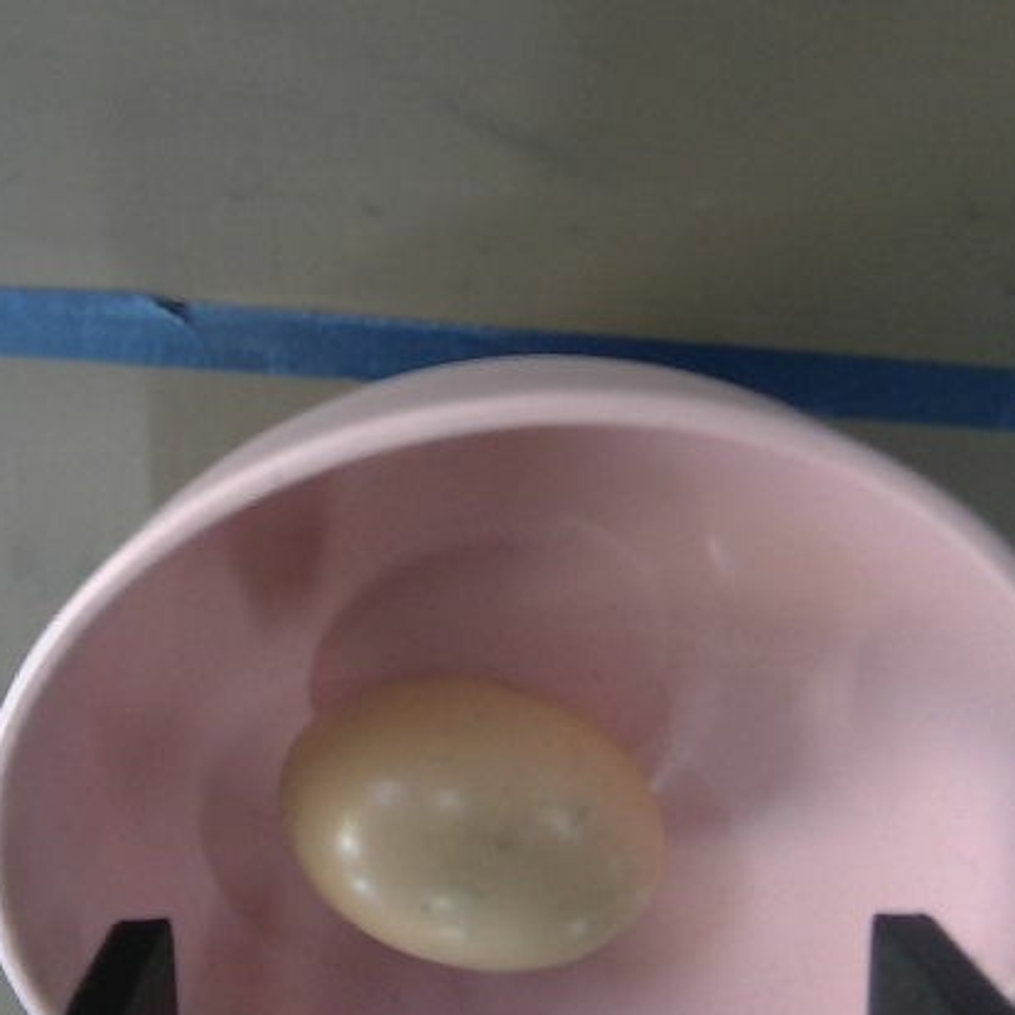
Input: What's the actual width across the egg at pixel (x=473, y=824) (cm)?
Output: about 4.1 centimeters
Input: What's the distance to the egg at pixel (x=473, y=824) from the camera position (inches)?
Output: about 6.4 inches
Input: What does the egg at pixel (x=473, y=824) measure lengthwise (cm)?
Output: about 5.7 centimeters
